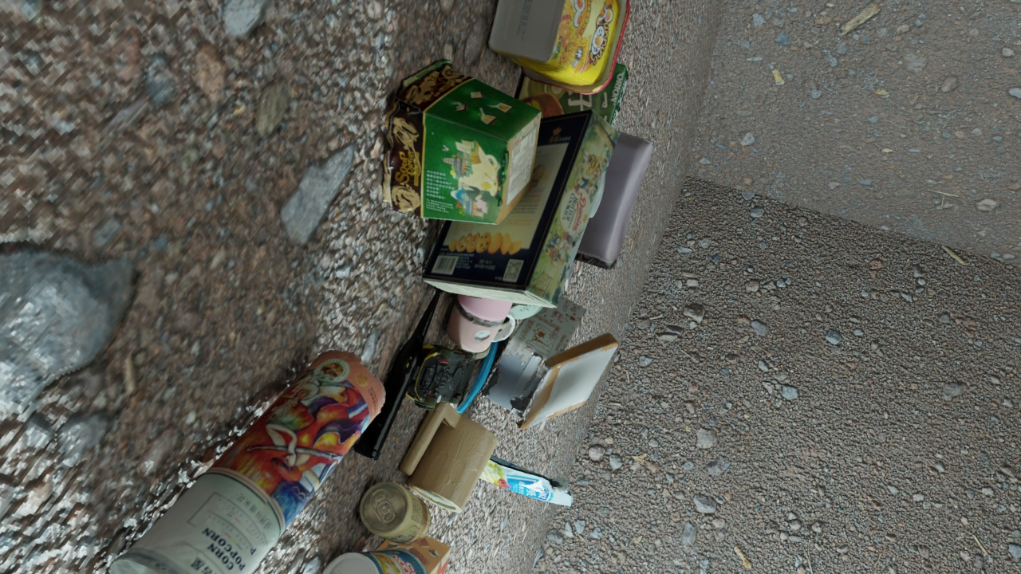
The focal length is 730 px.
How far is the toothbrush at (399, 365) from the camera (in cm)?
77.0
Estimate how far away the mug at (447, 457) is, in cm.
94.3
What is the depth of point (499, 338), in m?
0.964
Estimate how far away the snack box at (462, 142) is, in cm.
63.5
